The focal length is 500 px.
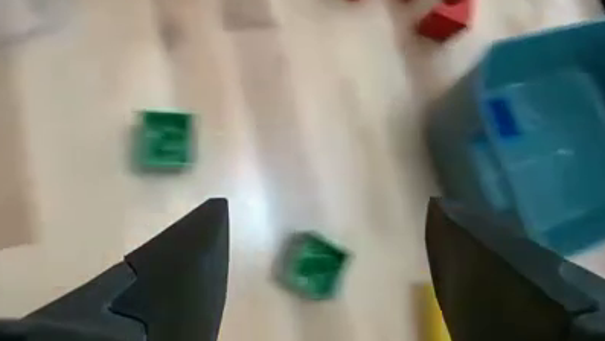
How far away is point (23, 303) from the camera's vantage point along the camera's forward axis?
0.857 ft

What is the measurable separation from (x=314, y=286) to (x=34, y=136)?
187 millimetres

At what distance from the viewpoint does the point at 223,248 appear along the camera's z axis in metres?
0.095

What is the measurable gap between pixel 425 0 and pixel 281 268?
242mm

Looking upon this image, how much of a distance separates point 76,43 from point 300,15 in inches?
6.08

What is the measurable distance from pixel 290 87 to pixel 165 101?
0.281ft

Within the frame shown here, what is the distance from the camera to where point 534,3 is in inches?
17.18

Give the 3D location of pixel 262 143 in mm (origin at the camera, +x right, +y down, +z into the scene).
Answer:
(-26, -18, 325)

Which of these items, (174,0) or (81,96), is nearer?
(81,96)

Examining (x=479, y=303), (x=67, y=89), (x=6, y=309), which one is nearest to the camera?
(x=479, y=303)

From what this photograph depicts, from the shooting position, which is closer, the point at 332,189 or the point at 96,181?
the point at 96,181

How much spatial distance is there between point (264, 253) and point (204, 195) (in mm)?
51

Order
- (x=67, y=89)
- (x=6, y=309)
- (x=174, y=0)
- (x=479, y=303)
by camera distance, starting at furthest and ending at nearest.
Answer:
(x=174, y=0) → (x=67, y=89) → (x=6, y=309) → (x=479, y=303)

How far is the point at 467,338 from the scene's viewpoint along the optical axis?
9.1 centimetres

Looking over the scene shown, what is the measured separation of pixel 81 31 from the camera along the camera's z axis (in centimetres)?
29.9

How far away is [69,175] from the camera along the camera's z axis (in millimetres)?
281

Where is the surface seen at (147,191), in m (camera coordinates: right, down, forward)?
(-0.093, 0.012, 0.294)

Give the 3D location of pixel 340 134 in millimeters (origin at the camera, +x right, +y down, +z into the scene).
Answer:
(26, -25, 346)

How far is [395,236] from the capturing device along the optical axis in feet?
1.127

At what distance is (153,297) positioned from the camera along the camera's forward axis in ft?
0.211

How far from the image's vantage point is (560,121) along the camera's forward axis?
41.2 centimetres

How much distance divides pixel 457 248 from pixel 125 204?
0.778 ft

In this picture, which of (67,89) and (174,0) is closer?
(67,89)
